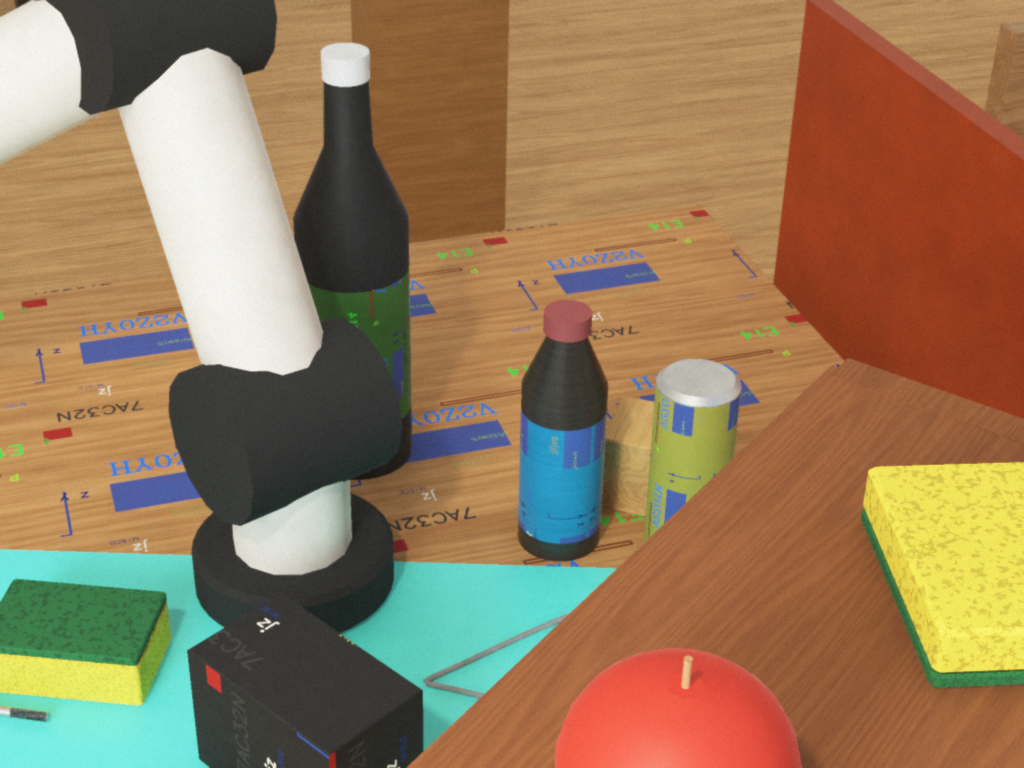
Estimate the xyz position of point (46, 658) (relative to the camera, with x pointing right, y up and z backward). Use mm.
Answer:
(-268, -158, -979)

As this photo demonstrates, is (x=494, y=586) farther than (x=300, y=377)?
Yes

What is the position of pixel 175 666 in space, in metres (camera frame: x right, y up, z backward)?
(-0.202, -0.170, -1.020)

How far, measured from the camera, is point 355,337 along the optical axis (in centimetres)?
101.4

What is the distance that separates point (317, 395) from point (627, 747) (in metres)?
0.545

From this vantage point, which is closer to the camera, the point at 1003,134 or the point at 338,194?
the point at 338,194

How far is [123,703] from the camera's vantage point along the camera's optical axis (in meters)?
0.989

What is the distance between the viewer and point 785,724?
0.484m

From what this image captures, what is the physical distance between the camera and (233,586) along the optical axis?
1030mm

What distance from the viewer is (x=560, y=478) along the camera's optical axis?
1078mm

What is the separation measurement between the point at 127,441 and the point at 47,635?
0.258 m

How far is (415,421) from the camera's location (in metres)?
1.250

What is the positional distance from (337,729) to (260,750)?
60 millimetres

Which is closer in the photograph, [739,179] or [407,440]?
[407,440]

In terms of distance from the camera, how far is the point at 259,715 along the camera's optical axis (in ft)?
2.895

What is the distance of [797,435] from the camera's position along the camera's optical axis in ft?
2.310

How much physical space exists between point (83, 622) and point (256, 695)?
16.6 cm
